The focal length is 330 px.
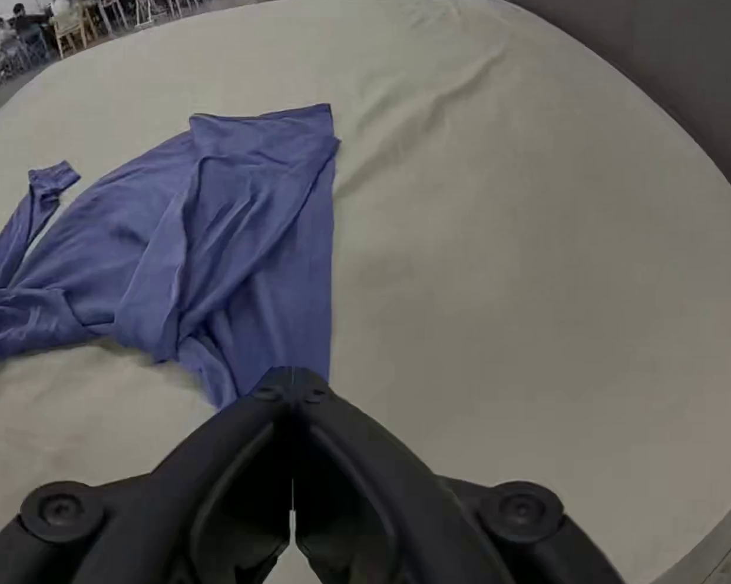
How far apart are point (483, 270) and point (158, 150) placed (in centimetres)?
40.2

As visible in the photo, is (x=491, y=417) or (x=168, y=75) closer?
(x=491, y=417)

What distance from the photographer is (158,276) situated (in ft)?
0.77

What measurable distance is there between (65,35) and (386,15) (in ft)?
18.35

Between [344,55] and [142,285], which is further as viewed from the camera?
[344,55]

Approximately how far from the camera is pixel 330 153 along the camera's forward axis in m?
0.33

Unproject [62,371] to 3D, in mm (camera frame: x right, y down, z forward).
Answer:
(-245, 82, 198)

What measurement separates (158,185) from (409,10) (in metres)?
0.82

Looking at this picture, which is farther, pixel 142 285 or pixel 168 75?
pixel 168 75

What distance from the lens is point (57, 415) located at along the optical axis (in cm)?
18.0

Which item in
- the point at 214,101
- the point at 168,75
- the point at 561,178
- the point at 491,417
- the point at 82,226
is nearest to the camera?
the point at 491,417

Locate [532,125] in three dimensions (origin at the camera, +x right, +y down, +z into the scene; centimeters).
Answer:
(23.3, -20.6, 38.0)

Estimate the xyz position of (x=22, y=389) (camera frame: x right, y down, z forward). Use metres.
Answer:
(-0.291, 0.107, 0.182)

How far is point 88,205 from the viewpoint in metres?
0.27

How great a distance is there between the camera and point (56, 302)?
0.22 m

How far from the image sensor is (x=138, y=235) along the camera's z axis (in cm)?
25.6

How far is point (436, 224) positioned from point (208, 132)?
300 millimetres

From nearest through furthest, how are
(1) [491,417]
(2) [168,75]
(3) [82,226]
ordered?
1. (1) [491,417]
2. (3) [82,226]
3. (2) [168,75]

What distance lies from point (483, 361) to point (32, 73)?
6618mm

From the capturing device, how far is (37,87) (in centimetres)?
60.4

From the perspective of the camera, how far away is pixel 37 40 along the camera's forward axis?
7.473 feet

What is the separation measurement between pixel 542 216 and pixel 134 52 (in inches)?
42.81

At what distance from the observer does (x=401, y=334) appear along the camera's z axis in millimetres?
238
